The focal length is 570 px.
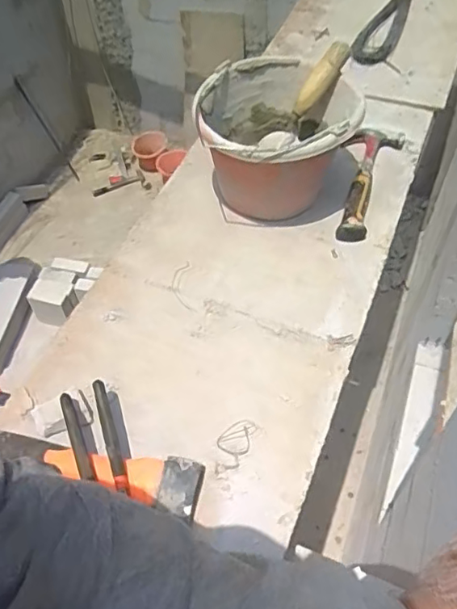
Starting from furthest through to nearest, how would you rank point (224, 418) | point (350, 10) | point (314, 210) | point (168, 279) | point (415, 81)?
point (350, 10), point (415, 81), point (314, 210), point (168, 279), point (224, 418)

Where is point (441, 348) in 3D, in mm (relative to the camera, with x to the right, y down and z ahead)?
(694, 145, 1885)

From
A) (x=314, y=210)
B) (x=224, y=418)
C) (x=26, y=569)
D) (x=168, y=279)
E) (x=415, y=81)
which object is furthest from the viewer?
(x=415, y=81)

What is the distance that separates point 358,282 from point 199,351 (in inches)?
10.11

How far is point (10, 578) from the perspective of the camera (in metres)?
0.229

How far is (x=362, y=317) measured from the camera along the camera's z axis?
78.5 cm

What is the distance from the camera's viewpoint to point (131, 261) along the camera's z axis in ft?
2.763

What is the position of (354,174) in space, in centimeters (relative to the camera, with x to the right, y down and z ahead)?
(21.1, -21.8, 96.9)

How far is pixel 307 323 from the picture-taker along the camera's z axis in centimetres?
78.8

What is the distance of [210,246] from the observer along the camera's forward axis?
2.839ft

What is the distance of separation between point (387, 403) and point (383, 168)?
69.91 inches

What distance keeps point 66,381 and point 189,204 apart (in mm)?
374

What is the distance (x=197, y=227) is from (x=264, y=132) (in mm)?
205

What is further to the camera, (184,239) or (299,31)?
(299,31)

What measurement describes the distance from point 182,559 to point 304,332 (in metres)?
0.547

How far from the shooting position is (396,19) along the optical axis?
4.166ft

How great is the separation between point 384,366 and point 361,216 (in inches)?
83.24

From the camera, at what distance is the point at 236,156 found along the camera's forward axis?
30.27 inches

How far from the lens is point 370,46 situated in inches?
47.68

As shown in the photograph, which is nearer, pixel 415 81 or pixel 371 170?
pixel 371 170

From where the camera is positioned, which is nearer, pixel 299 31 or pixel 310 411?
pixel 310 411

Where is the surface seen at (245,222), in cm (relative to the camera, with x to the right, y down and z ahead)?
(2.7, -12.9, 90.5)

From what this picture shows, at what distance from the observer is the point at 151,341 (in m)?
0.760
